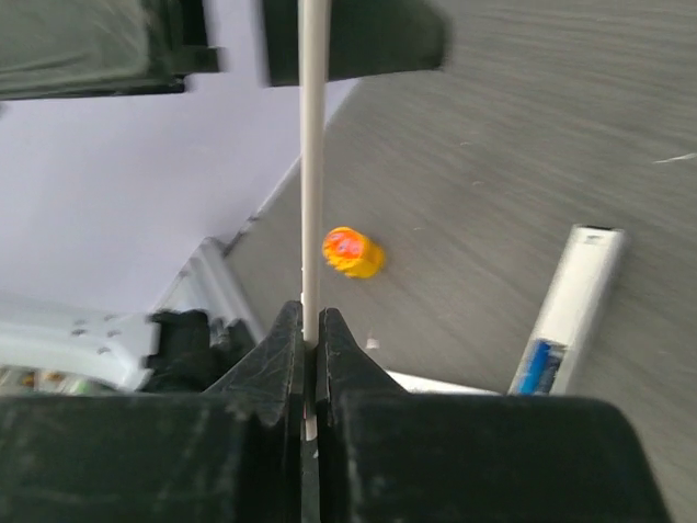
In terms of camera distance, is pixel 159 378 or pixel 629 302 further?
pixel 159 378

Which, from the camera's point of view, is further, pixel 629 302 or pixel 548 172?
pixel 548 172

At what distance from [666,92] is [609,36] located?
0.090 metres

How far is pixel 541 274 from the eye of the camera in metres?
0.390

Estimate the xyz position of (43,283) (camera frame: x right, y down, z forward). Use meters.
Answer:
(-0.465, 0.033, 0.692)

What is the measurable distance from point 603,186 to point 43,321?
19.05 inches

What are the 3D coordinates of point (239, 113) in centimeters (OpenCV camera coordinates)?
(-16.5, -22.3, 70.4)

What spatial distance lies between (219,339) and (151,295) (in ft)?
0.795

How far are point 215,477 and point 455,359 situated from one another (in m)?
0.396

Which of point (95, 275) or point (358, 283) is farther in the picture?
point (95, 275)

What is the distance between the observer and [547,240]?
0.398 metres

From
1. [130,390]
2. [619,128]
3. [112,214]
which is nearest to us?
[619,128]

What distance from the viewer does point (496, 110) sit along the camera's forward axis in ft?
1.613

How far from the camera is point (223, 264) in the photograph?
719mm

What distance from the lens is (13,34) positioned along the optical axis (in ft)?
0.295

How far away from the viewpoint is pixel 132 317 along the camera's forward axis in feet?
1.470

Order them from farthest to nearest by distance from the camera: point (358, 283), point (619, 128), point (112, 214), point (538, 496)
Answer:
point (112, 214), point (358, 283), point (619, 128), point (538, 496)

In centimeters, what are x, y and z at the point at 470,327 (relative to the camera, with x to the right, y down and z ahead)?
(10.4, 5.6, 41.2)

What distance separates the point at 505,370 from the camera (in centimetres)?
37.6

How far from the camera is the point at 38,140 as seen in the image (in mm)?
597

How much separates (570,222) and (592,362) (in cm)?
11.6

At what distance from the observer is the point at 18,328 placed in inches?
15.08

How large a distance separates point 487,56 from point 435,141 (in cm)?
11.1
